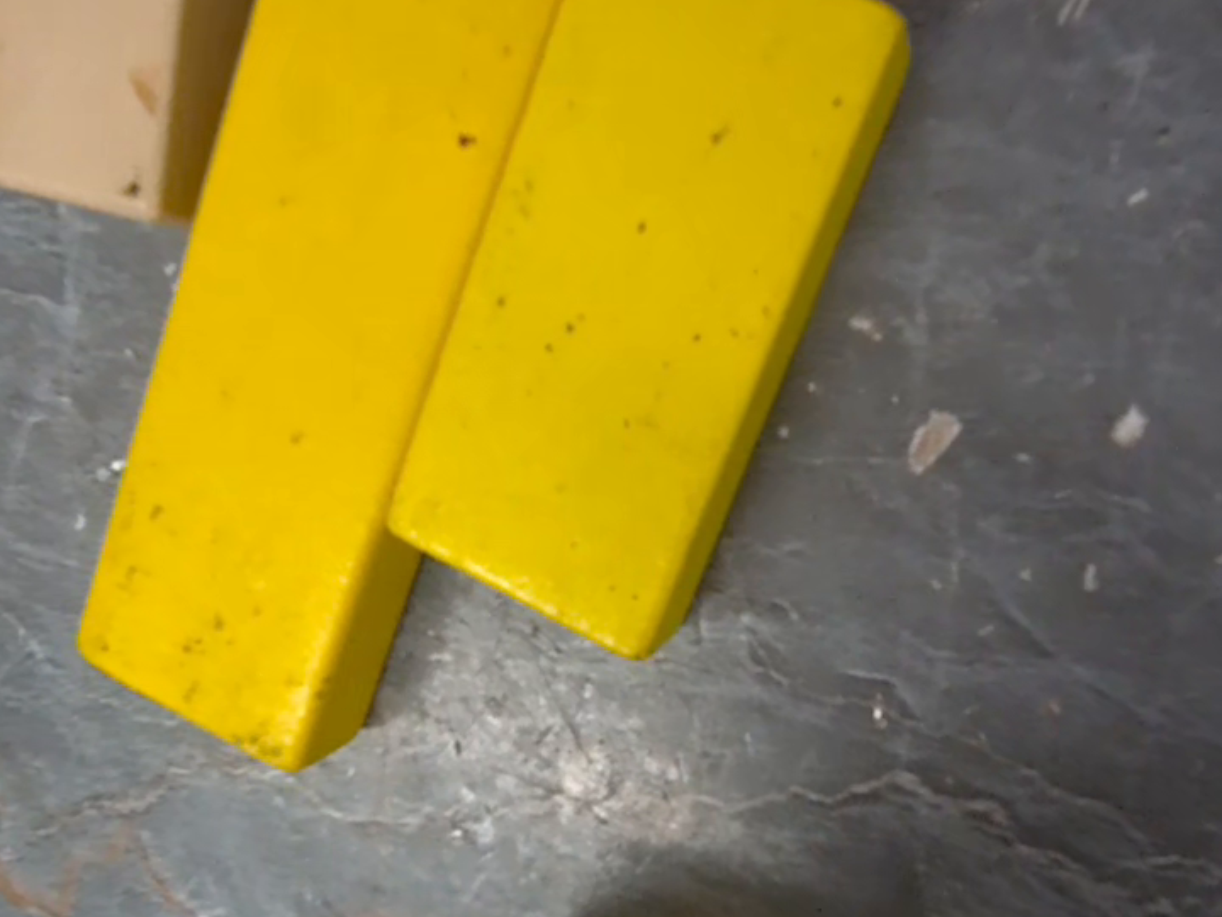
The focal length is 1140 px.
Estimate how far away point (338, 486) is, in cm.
11.7
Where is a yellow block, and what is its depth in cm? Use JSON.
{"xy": [717, 89], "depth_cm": 10.3}
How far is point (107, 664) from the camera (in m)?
0.126
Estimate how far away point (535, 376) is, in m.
0.111
